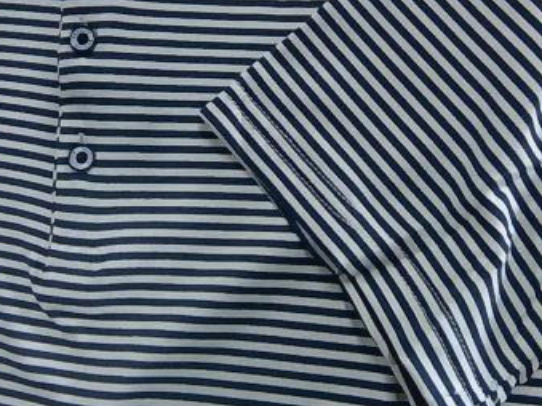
Find the distance between the spot at (192,179) and the camera.
=> Depth: 12.0 inches.
Along the viewing direction, how far away is the spot at (74,0)?
=> Around 12.3 inches.
Can you tell how far the spot at (226,309) is from the camera?
=> It's about 11.6 inches away.
Looking at this photo, what's the depth of the spot at (410,227)?
=> I'd say 11.0 inches.
Guess how far the spot at (307,141) is from the lens.
=> Close to 11.4 inches.
what is distance between the spot at (74,0) and the spot at (307,141)
=> Somewhere around 4.6 inches.
I'm checking: the spot at (389,136) further than 5 inches from the camera?
=> yes
